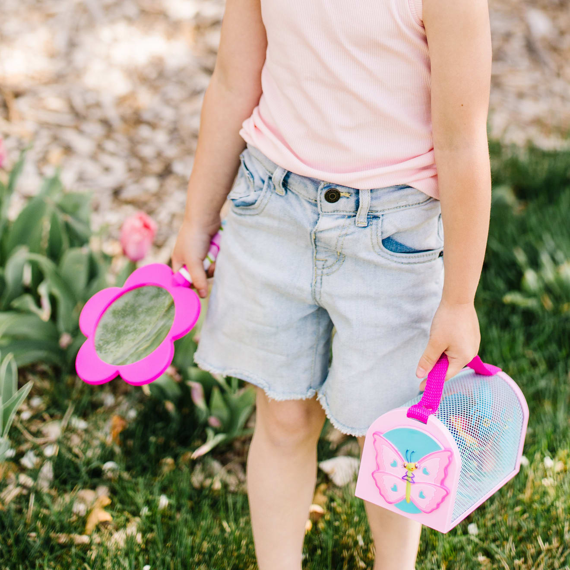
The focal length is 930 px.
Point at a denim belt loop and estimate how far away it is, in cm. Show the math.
Location: (363, 208)
Opposite edges: (361, 227), (365, 190)
Span in pixels = √((365 - 361)² + (227 - 190)²) = 37 px
True span ≈ 3.6 cm
Depth = focal length × true span / span in pixels = 930 × 3.6 / 37 = 90.5 cm
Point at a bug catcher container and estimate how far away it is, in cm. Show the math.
Location: (445, 445)
Opposite edges: (375, 504), (517, 386)
Span in pixels = √((517 - 375)² + (504 - 386)²) = 185 px
True span ≈ 18.1 cm
Depth = focal length × true span / span in pixels = 930 × 18.1 / 185 = 91.0 cm
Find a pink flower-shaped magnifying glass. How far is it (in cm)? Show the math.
Location: (138, 323)
Opposite edges: (82, 379), (222, 226)
Span in pixels = √((222 - 82)² + (379 - 226)²) = 207 px
True span ≈ 22.8 cm
Depth = focal length × true span / span in pixels = 930 × 22.8 / 207 = 102.4 cm
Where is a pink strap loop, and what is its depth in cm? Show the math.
Location: (438, 386)
Opposite edges: (406, 413), (480, 358)
Span in pixels = √((480 - 406)² + (413 - 358)²) = 92 px
True span ≈ 8.9 cm
Depth = focal length × true span / span in pixels = 930 × 8.9 / 92 = 90.0 cm
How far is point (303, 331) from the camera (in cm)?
98.8
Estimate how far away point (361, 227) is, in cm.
89.9
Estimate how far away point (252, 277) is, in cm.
96.9
